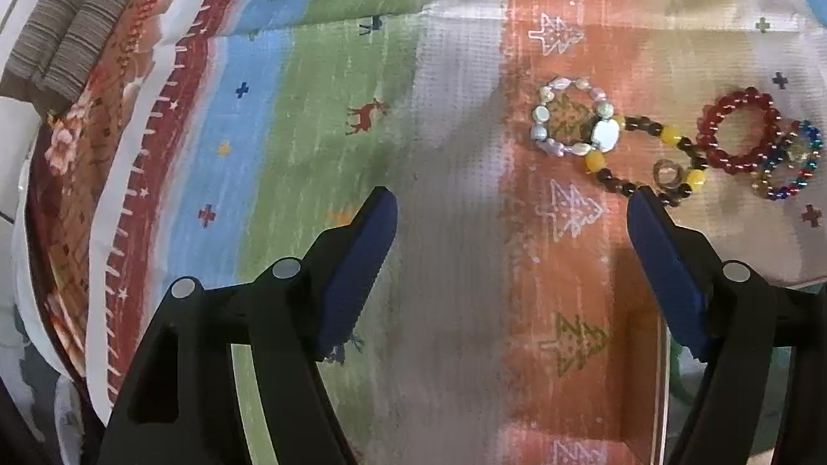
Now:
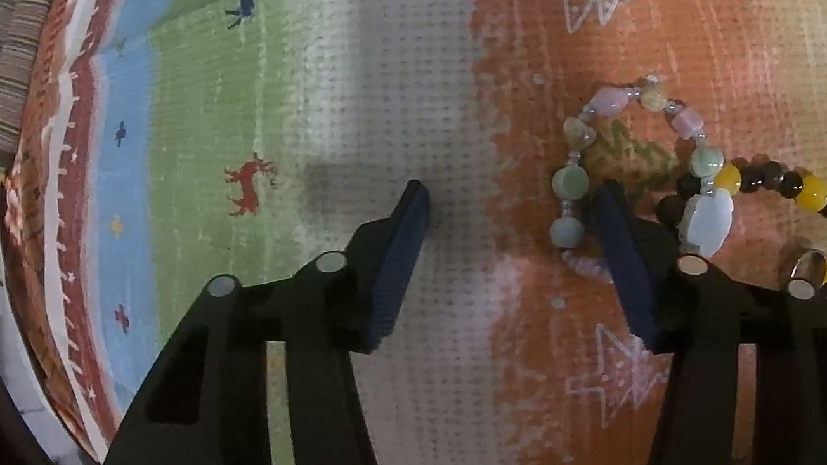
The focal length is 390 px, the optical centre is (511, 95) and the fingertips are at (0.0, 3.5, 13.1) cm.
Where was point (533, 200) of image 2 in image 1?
[523, 119]
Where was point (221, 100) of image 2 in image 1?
[350, 71]
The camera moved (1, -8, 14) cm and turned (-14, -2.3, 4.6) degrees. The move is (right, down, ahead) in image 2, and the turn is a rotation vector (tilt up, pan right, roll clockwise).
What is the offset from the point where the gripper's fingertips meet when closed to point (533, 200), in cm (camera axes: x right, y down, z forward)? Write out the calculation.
In image 1: (523, 119)
Lens distortion: small
With the camera's turn undone = (523, 119) rotated by (14, 2.3, -4.6) degrees = (537, 21)
Parallax in y = 21 − 200 = -179 px
Pixels from centre = 21 − 95 = -74 px
Depth = (focal length × move down − pixels from centre × move ahead) ÷ parallax = (390 × (-8) − (-74) × 14) ÷ (-179) = (-3120 − (-1036)) ÷ (-179) = -2084 ÷ (-179) = 11.6 cm
Right of the camera = (x − centre x) × depth ÷ focal length = (533 − 511) × 11.6 ÷ 390 = 0.7 cm
Down from the camera = (y − centre y) × depth ÷ focal length = (200 − 95) × 11.6 ÷ 390 = 3.1 cm
Offset = (right, down, depth) − fingertips = (0.7, 3.1, 11.6) − (0.0, 3.5, 13.1) = (0.7, -0.4, -1.5) cm
Between the fingers? yes
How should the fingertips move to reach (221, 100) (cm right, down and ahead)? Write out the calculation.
In image 1: (350, 71)
Lens distortion: too large to triangulate
Estimated depth ≈ 13.7 cm
Right of the camera ≈ -12.7 cm
Down from the camera ≈ 0.2 cm
Offset = (right, down, depth) − fingertips = (-12.7, 0.2, 13.7) − (0.0, 3.5, 13.1) = (-12.7, -3.3, 0.6) cm
Between the fingers? no
